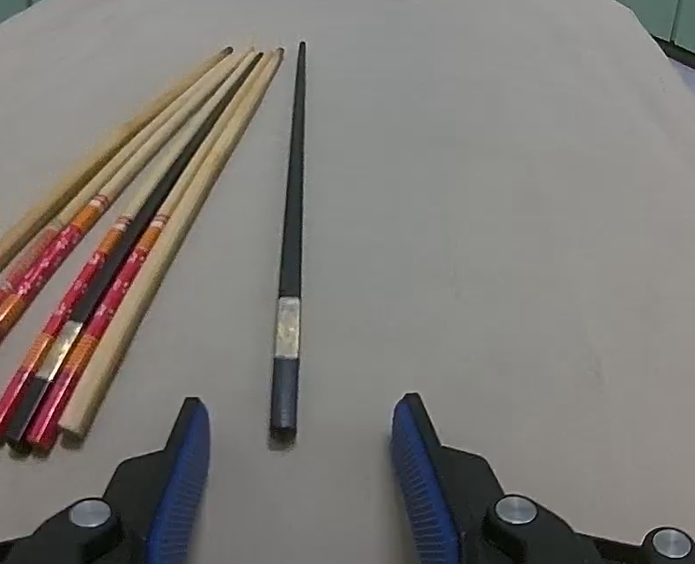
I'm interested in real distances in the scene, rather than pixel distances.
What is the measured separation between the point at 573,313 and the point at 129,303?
131mm

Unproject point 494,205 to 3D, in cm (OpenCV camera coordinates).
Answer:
(5.3, -2.7, 18.9)

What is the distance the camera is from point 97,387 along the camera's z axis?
12.7 cm

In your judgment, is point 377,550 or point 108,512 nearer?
point 108,512

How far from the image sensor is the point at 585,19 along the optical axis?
14.40 inches

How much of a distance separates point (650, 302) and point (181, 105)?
8.41 inches

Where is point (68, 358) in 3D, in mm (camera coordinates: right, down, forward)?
(-76, 21, 133)

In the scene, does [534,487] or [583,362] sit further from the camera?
[583,362]

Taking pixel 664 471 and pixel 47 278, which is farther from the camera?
pixel 47 278

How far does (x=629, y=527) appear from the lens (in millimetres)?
107

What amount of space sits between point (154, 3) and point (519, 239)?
351 millimetres

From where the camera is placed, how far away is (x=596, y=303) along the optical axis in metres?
0.16

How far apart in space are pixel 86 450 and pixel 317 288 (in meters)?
0.08

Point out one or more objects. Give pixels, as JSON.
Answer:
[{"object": "metal band", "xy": [287, 329]}]

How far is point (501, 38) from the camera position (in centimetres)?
31.3

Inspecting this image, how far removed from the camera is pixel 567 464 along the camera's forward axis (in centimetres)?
12.0

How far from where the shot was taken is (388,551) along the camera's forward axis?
106 mm

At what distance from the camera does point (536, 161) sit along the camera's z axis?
0.21m
